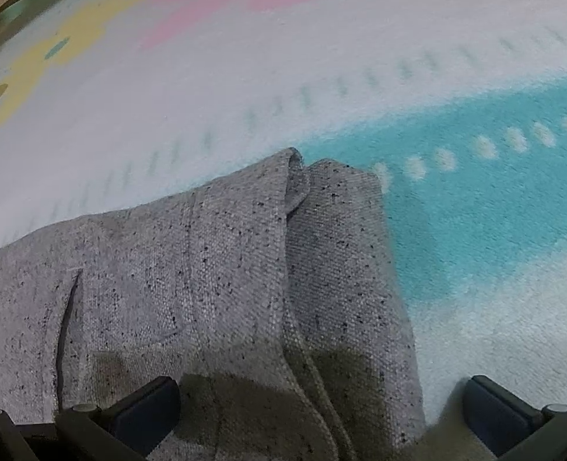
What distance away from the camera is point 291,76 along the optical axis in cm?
25.1

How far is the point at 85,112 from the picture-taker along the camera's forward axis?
13.38 inches

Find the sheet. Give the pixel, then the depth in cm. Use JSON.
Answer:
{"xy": [552, 161], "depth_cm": 15.6}

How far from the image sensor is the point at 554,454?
0.195 ft

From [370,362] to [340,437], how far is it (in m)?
0.02

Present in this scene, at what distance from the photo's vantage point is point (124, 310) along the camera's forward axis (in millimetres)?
137

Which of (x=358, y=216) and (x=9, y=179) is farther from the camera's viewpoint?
(x=9, y=179)

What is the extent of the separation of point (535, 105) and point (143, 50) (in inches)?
12.87

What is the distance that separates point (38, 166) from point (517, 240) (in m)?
0.35

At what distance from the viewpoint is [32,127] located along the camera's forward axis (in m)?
0.38

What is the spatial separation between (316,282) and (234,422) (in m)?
0.05

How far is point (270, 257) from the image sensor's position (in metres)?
0.12

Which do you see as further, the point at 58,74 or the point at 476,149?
the point at 58,74

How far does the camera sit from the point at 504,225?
0.15 m

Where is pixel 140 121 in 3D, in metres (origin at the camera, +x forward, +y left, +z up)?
(0.289, 0.101, 0.078)

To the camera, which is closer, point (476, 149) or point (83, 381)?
point (83, 381)

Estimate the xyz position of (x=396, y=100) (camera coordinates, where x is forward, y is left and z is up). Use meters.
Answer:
(0.208, -0.055, 0.066)

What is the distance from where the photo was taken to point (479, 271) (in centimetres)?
14.3
